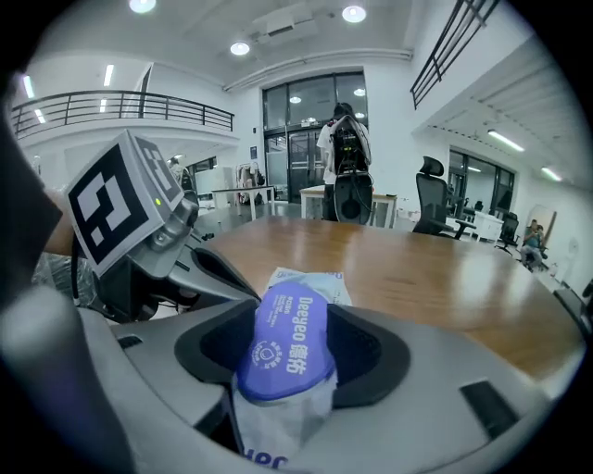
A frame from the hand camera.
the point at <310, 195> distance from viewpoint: 145 cm
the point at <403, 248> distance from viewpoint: 28 cm
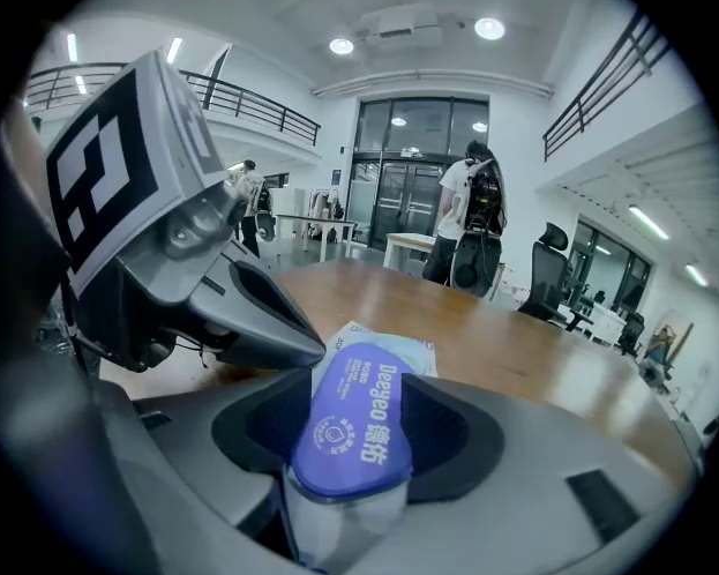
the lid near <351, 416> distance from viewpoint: 8 cm
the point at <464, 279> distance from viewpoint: 99 cm
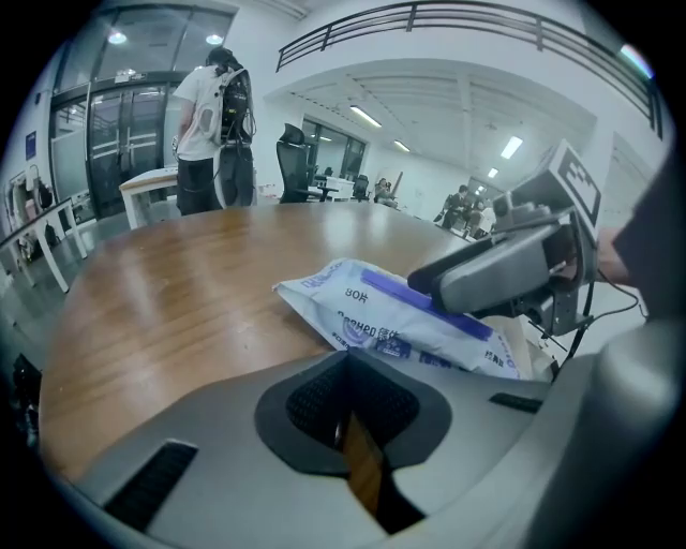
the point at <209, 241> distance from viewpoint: 19 cm
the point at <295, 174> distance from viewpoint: 132 cm
